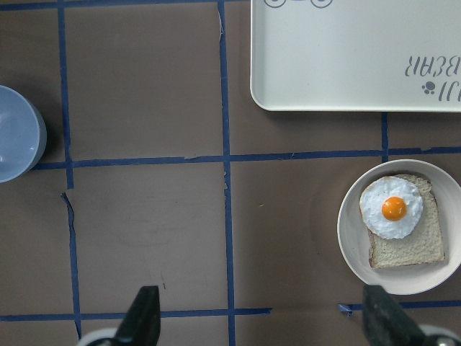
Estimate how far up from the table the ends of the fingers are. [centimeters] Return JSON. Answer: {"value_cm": 35.1}
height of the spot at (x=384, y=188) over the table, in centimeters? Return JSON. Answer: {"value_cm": 2.4}
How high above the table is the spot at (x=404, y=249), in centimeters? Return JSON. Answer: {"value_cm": 1.7}
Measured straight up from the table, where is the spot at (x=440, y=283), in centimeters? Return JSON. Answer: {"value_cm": 2.6}
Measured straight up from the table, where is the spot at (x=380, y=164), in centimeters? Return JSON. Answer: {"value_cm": 2.6}
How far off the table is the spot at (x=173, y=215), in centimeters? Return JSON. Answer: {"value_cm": 0.0}
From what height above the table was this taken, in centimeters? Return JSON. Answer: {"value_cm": 50.9}
